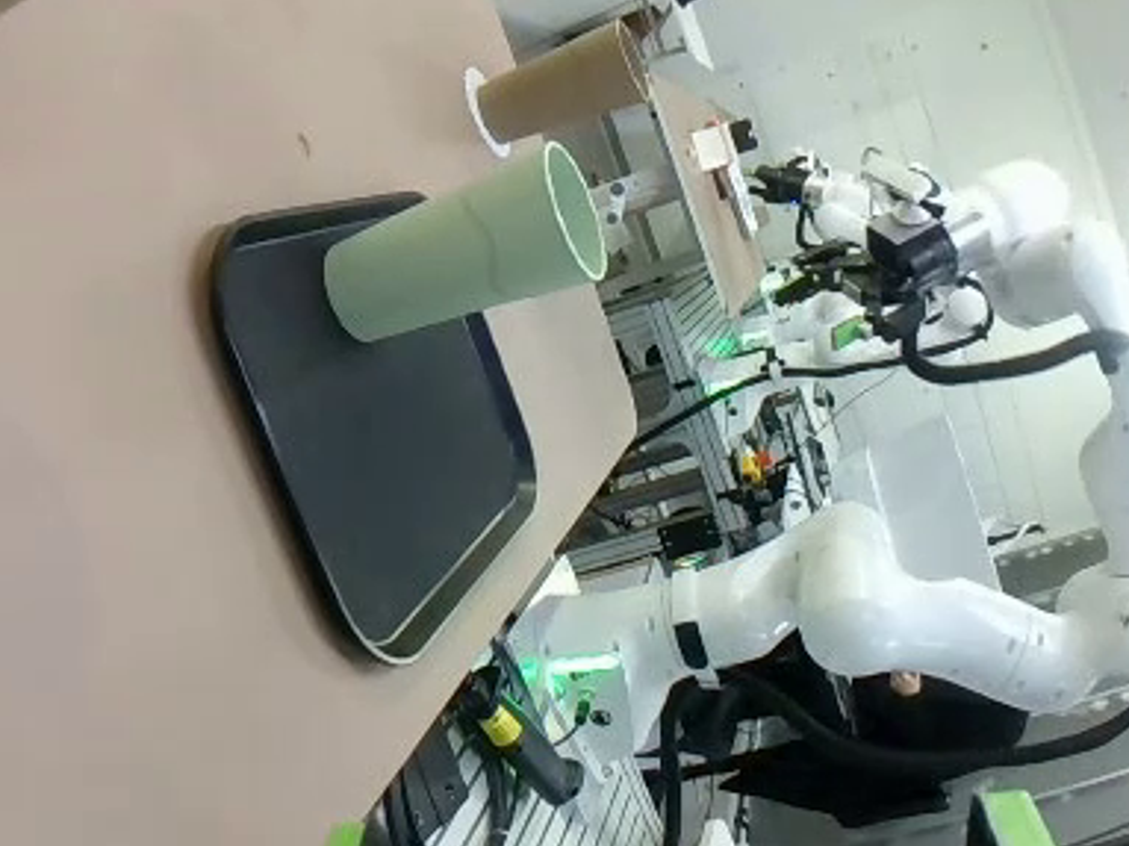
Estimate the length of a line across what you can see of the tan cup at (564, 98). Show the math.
Actual span ≈ 7.2 cm
Endpoints: (550, 55), (573, 125)
Apparent span = sqrt((573 - 550)^2 + (125 - 55)^2) = 74 px
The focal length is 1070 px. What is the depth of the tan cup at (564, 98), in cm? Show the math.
Depth = focal length * actual span / apparent span = 1070 * 7.2 / 74 = 104.1 cm
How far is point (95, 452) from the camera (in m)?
0.408
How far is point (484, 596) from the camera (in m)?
0.731
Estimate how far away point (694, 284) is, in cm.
296.2
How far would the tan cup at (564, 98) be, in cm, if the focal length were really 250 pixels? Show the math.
Depth = focal length * actual span / apparent span = 250 * 7.2 / 74 = 24.3 cm
